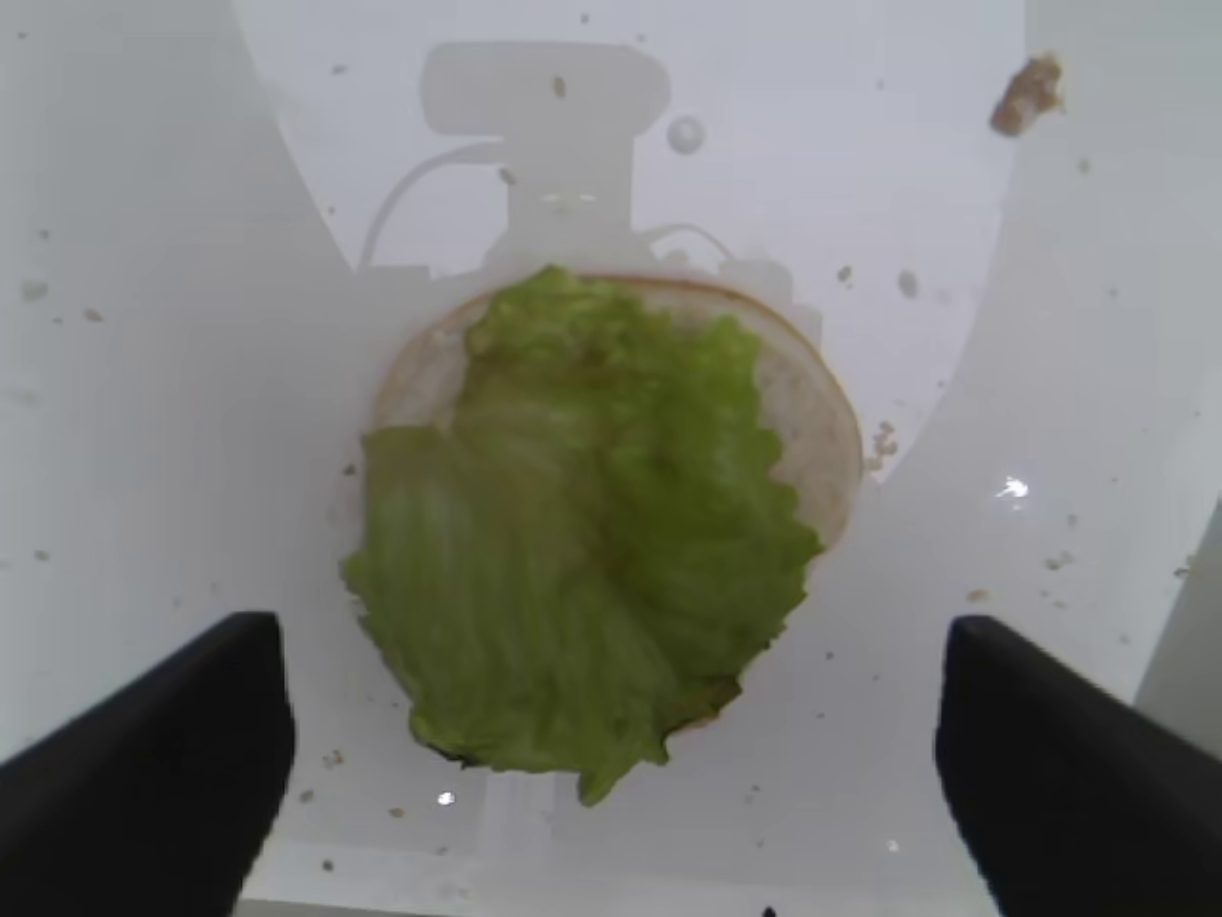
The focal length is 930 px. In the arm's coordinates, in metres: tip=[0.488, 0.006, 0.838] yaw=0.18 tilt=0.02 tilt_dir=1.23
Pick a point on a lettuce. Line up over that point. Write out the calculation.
Lettuce: at (575, 572)
Going straight down, the gripper lands at: (611, 547)
Error right in the image ≈ -0.006 m
Error up in the image ≈ -0.005 m
Image right, in the arm's axes = (cos(yaw), sin(yaw)) = (cos(0.18), sin(0.18)) = (0.984, 0.179)
Image up, in the arm's axes = (-sin(yaw), cos(yaw)) = (-0.179, 0.984)
Move = error right · image right + error up · image up = -0.006 · (0.984, 0.179) + (-0.005) · (-0.179, 0.984) = (-0.005, -0.006) m
Goal = tip + move = (0.488, 0.006) + (-0.005, -0.006) = (0.483, 0.000) m
Distance to move = √((-0.005)² + (-0.006)²) = 0.008 m
Lined up already (within 0.02 m)? 0.008 < 0.02, so yes
